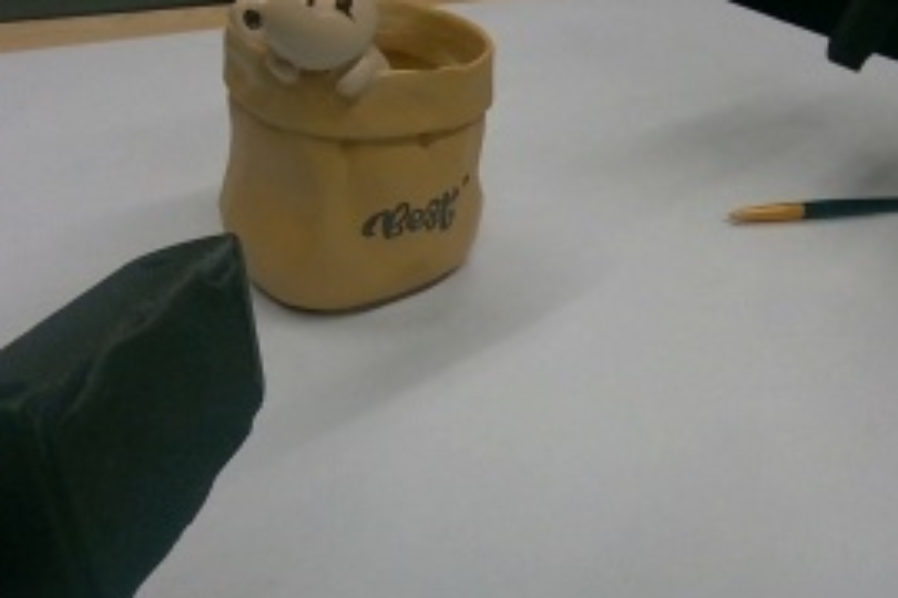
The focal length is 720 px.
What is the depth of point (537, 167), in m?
0.333
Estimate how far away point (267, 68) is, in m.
0.184
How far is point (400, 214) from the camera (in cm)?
21.3
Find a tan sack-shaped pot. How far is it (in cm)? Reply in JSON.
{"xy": [350, 191], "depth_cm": 20.3}
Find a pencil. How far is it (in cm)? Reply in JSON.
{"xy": [829, 207], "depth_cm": 33.7}
